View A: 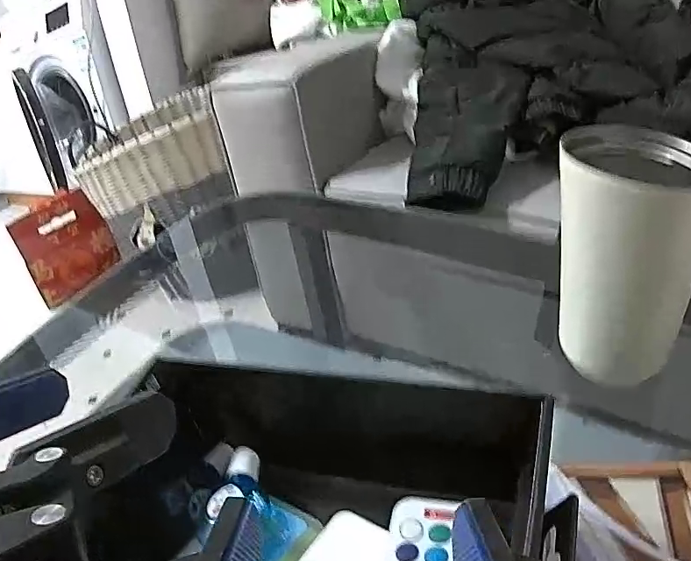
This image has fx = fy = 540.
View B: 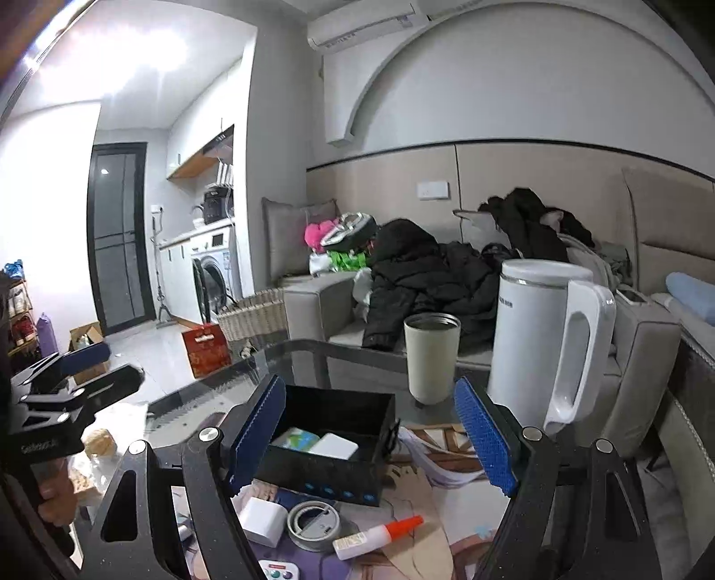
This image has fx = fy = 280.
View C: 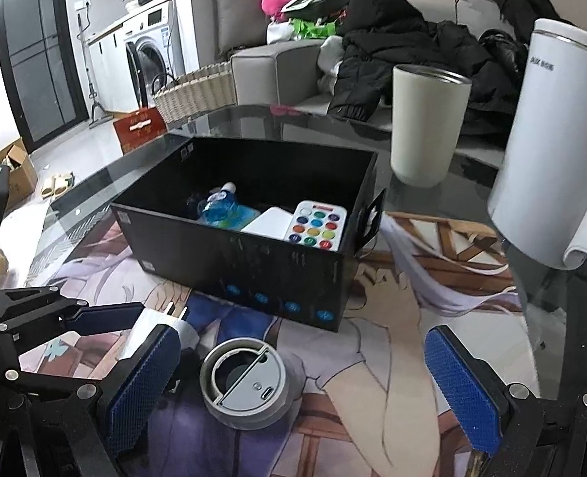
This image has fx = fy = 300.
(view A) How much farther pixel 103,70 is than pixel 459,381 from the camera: 99.0 cm.
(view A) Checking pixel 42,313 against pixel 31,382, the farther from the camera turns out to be pixel 42,313.
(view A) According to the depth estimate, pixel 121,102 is 136.2 cm from the camera.
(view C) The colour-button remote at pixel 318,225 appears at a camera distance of 22.0 cm.
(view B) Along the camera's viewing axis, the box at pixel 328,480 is 22.8 cm out.
